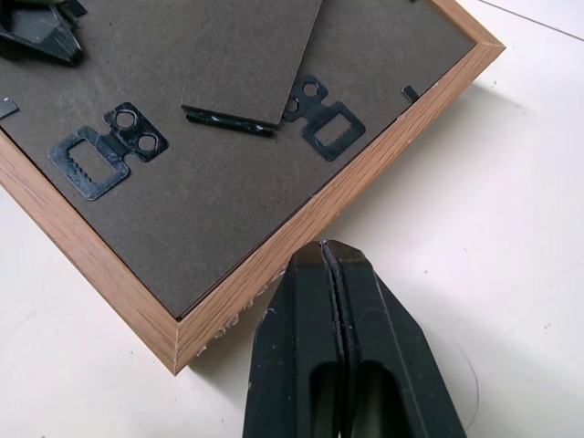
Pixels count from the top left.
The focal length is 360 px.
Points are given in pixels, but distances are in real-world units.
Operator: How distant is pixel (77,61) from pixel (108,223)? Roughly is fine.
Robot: 60 millimeters
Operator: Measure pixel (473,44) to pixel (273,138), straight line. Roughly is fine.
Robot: 96 millimeters
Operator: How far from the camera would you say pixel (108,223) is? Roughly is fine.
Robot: 98 millimeters
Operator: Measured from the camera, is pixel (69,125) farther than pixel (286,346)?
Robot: yes
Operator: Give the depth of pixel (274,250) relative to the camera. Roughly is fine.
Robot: 102 millimeters
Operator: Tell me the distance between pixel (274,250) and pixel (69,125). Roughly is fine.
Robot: 74 millimeters
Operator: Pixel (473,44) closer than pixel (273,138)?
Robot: no
